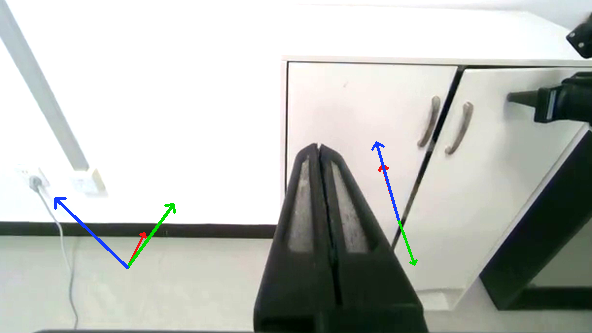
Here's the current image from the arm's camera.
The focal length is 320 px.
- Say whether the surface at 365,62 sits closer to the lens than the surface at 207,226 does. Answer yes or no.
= Yes
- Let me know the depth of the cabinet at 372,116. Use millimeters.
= 522
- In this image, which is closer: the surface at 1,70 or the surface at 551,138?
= surface at 551,138
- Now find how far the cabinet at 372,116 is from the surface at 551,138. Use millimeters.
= 340
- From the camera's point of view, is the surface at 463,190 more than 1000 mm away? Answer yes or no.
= No
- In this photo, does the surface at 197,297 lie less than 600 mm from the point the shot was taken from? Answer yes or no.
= No
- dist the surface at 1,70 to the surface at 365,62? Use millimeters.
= 868
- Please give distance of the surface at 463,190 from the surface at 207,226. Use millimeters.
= 830
